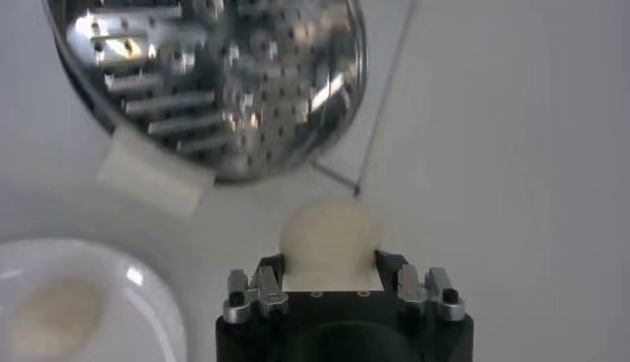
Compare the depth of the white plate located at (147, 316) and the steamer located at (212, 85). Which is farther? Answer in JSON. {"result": "white plate"}
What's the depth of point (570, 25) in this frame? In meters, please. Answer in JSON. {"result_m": 0.948}
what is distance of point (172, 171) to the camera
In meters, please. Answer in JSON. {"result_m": 0.273}
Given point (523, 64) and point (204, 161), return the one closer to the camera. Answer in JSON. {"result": "point (204, 161)"}
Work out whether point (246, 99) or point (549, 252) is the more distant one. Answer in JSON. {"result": "point (549, 252)"}
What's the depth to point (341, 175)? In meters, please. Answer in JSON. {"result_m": 0.609}
